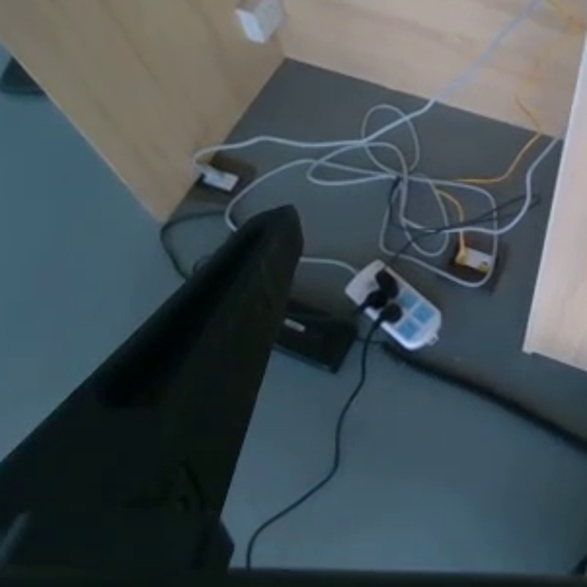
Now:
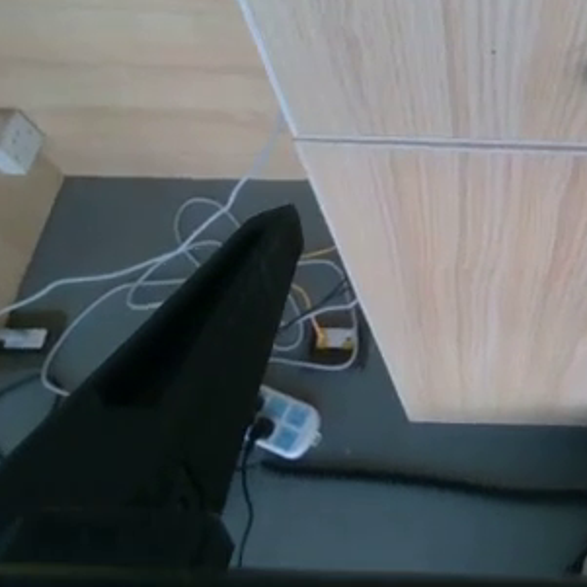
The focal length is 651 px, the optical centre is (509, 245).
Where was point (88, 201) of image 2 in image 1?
[297, 83]
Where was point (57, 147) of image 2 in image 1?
[290, 28]
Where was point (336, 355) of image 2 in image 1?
[471, 273]
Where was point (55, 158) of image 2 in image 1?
[284, 39]
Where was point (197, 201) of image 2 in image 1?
[386, 108]
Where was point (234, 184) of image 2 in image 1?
[423, 103]
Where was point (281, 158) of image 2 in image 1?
[471, 88]
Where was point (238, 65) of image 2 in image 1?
out of view
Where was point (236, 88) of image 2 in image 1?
[460, 11]
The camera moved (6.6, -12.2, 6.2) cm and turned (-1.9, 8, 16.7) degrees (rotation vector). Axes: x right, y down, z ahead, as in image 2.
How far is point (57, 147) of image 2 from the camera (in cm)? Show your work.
Match in image 1: (290, 28)
Lens distortion: small
Without the rotation = (290, 28) rotated by (1.9, -8, -16.7) degrees = (119, 80)
Disparity in y = 80 - 147 = -67 px
Pixels from centre = 80 - 245 = -165 px
Depth = (focal length * move down - pixels from centre * move ahead) / disparity = (651 * (-12.2) - (-165) * 6.2) / (-67) = (-7942.2 - (-1023)) / (-67) = -6919.2 / (-67) = 103.3 cm
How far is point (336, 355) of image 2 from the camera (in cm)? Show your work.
Match in image 1: (471, 273)
Lens distortion: small
Without the rotation = (471, 273) rotated by (1.9, -8, -16.7) degrees = (387, 275)
Disparity in y = 275 - 355 = -80 px
Pixels from centre = 275 - 245 = 30 px
Depth = (focal length * move down - pixels from centre * move ahead) / disparity = (651 * (-12.2) - 30 * 6.2) / (-80) = (-7942.2 - 186) / (-80) = -8128.2 / (-80) = 101.6 cm
